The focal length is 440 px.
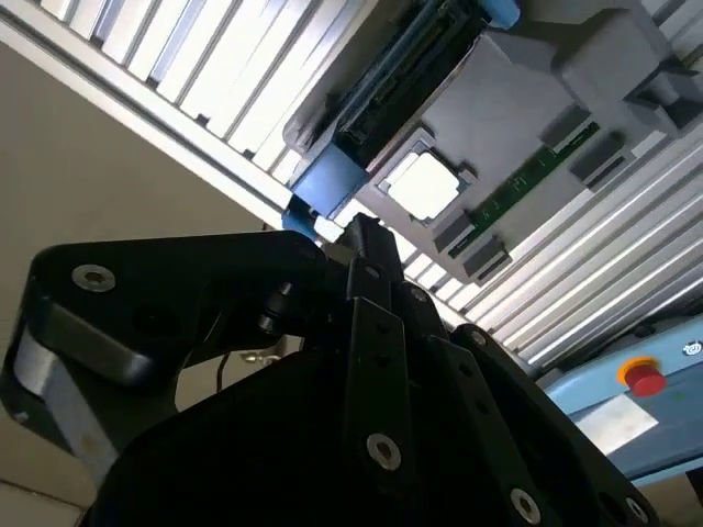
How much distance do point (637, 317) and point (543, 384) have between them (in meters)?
0.108

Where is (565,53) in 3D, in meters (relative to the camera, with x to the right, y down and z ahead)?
(0.084, -0.081, 0.167)

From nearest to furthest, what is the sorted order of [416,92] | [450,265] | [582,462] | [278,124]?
[582,462] → [416,92] → [278,124] → [450,265]

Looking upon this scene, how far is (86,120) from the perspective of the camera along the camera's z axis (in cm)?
32.2

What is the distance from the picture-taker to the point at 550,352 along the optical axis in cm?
43.4

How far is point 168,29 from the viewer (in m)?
0.287

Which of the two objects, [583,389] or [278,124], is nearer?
[278,124]

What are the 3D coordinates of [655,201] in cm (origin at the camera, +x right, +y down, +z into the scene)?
(24.4, -4.8, 34.4)

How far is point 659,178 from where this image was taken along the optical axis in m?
0.333

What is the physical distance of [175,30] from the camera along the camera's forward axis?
28.8 cm

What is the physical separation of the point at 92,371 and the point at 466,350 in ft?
0.253

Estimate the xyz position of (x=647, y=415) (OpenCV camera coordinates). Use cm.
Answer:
(30.0, 15.5, 43.3)

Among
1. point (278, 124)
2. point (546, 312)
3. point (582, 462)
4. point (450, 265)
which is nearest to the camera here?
point (582, 462)

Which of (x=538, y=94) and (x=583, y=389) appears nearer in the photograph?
(x=538, y=94)

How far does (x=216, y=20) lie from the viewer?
0.931ft

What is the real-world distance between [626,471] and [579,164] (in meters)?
0.377

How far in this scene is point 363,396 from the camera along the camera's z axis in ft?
0.244

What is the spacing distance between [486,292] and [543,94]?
0.572ft

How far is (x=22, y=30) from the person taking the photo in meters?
0.293

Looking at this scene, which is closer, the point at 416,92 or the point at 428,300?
the point at 428,300

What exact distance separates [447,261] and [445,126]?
11.3cm

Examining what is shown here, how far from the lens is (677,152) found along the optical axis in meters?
0.322

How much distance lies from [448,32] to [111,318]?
13.8 cm
